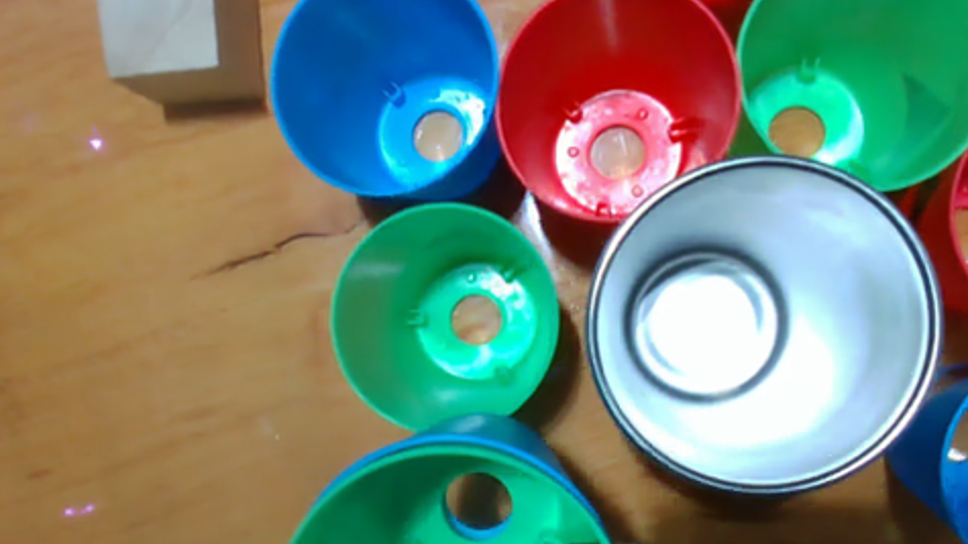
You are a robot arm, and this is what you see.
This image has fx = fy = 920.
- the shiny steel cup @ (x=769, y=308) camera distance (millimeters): 374
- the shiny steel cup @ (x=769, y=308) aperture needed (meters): 0.092
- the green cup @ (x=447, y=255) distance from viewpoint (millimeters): 374
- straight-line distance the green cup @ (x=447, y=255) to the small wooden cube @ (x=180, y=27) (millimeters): 134
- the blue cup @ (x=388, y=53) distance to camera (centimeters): 36.3
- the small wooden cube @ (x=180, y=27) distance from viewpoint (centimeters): 35.3
